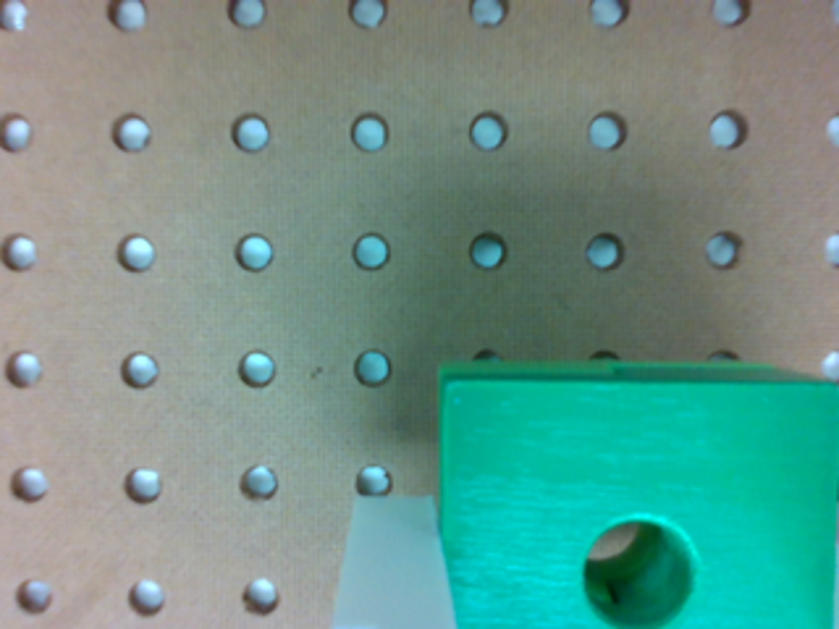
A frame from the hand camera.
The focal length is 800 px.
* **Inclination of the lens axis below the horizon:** 86°
